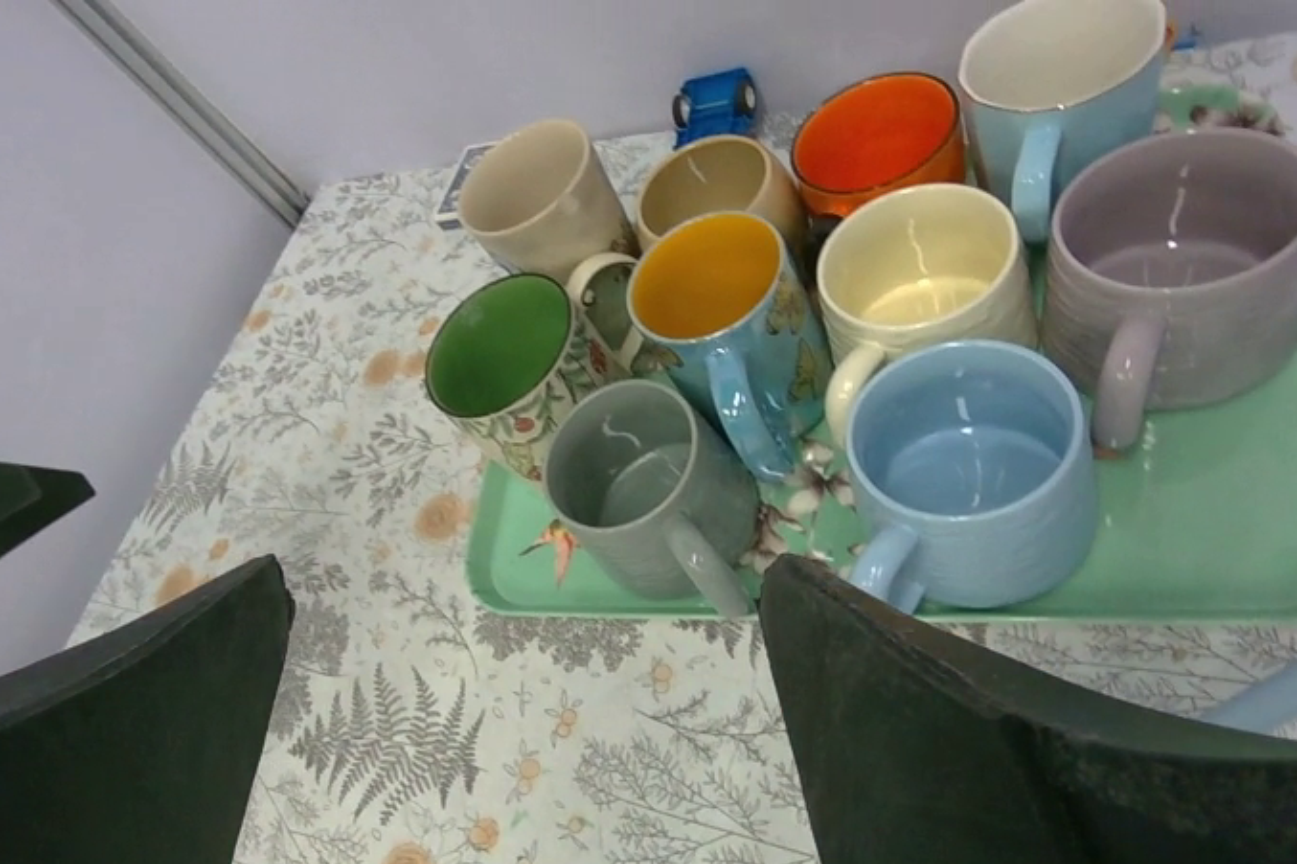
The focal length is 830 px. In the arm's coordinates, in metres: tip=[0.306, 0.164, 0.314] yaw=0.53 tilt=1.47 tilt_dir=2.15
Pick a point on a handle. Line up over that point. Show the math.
Handle: pixel (702, 564)
Spot straight below the gripper: (869, 835)
Gap right in the picture ~ -0.037 m
Gap up in the picture ~ 0.112 m
Picture right, in the arm's axes = (cos(yaw), sin(yaw)) = (cos(0.53), sin(0.53)) = (0.863, 0.506)
Picture up, in the arm's axes = (-sin(yaw), cos(yaw)) = (-0.506, 0.863)
Move = gap right * picture right + gap up * picture up = -0.037 * (0.863, 0.506) + 0.112 * (-0.506, 0.863) = (-0.089, 0.078) m
New position = tip + move = (0.306, 0.164) + (-0.089, 0.078) = (0.217, 0.242) m
Length of the move = sqrt((-0.089)**2 + 0.078**2) = 0.118 m
Lined up before moving (within 0.02 m)? 0.118 >= 0.02, so no
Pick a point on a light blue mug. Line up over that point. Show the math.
Light blue mug: pixel (968, 441)
Spot straight below the gripper: (869, 835)
Gap right in the picture ~ 0.090 m
Gap up in the picture ~ 0.170 m
Picture right, in the arm's axes = (cos(yaw), sin(yaw)) = (cos(0.53), sin(0.53)) = (0.863, 0.506)
Picture up, in the arm's axes = (-sin(yaw), cos(yaw)) = (-0.506, 0.863)
Move = gap right * picture right + gap up * picture up = 0.090 * (0.863, 0.506) + 0.170 * (-0.506, 0.863) = (-0.008, 0.192) m
New position = tip + move = (0.306, 0.164) + (-0.008, 0.192) = (0.298, 0.356) m
Length of the move = sqrt((-0.008)**2 + 0.192**2) = 0.192 m
Lined up before moving (within 0.02 m)? 0.192 >= 0.02, so no
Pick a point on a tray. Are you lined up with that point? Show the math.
Tray: pixel (1209, 554)
Spot straight below the gripper: (869, 835)
Gap right in the picture ~ 0.165 m
Gap up in the picture ~ 0.097 m
Picture right, in the arm's axes = (cos(yaw), sin(yaw)) = (cos(0.53), sin(0.53)) = (0.863, 0.506)
Picture up, in the arm's axes = (-sin(yaw), cos(yaw)) = (-0.506, 0.863)
Move = gap right * picture right + gap up * picture up = 0.165 * (0.863, 0.506) + 0.097 * (-0.506, 0.863) = (0.093, 0.167) m
New position = tip + move = (0.306, 0.164) + (0.093, 0.167) = (0.399, 0.331) m
Length of the move = sqrt(0.093**2 + 0.167**2) = 0.191 m
Lined up (within 0.02 m)? 0.191 >= 0.02, so no
